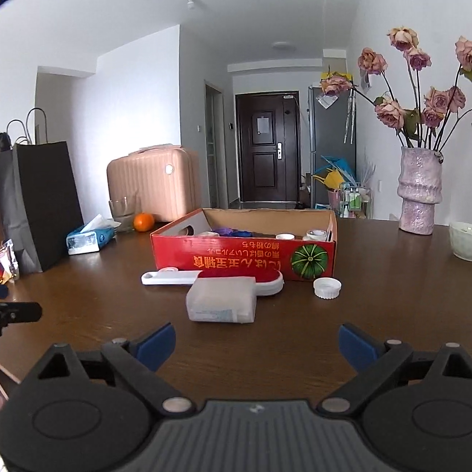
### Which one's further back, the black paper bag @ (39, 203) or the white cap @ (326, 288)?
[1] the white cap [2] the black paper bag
[2]

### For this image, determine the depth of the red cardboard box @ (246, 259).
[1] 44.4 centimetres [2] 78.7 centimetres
[1]

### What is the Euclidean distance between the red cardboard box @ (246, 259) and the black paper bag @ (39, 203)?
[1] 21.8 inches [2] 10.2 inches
[1]

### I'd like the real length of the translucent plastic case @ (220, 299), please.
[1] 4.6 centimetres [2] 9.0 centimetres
[2]

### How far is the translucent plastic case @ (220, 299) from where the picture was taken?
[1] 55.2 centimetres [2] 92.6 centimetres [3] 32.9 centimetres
[3]

